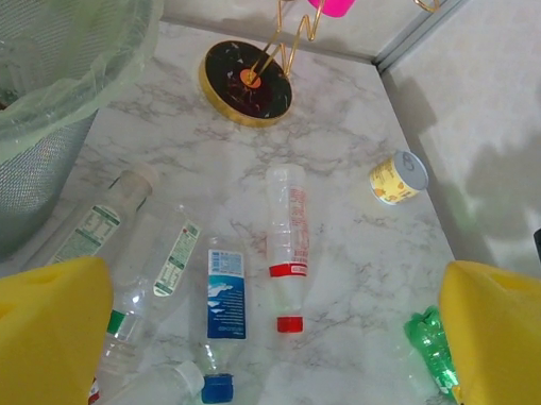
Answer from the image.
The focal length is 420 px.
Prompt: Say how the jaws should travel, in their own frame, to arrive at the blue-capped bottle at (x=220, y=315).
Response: 5.5 centimetres to the left; 27.1 centimetres down; 20.9 centimetres forward

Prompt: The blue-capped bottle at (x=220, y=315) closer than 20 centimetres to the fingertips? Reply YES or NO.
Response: NO

